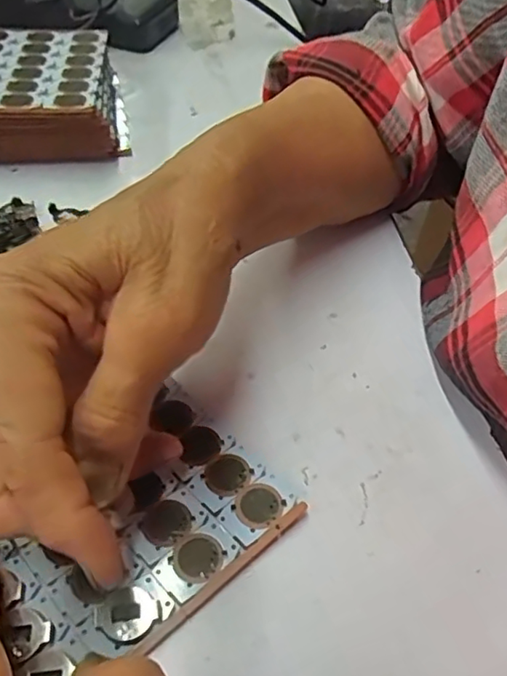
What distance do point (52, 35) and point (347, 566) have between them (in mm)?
390

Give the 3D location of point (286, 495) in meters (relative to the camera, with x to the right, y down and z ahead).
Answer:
(0.013, 0.062, 0.218)

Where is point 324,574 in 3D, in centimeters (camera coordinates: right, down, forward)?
(2.6, 8.7, 20.2)

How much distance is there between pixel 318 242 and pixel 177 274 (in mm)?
168

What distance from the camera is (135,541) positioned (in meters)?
0.205

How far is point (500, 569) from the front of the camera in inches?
8.10

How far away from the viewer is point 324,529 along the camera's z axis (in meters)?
0.213

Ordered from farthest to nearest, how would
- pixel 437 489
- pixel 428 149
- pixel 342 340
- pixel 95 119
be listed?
pixel 95 119, pixel 428 149, pixel 342 340, pixel 437 489

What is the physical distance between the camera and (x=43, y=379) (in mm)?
164

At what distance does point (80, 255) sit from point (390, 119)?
0.630ft

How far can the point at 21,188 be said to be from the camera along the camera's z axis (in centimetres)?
35.6

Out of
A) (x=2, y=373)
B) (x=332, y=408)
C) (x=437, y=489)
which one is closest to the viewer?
(x=2, y=373)

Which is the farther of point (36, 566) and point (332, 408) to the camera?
point (332, 408)

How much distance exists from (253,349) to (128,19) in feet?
1.135

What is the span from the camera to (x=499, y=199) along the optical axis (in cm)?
24.3

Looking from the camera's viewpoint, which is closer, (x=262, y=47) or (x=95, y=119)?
(x=95, y=119)

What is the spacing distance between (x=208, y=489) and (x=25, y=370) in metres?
0.089

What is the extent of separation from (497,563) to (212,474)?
0.373 ft

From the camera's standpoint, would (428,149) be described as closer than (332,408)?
No

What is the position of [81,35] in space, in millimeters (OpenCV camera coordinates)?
(-116, -203, 414)

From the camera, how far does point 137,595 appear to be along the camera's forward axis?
186 millimetres

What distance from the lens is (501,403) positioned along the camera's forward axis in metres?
0.215

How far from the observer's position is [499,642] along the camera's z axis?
0.187 m
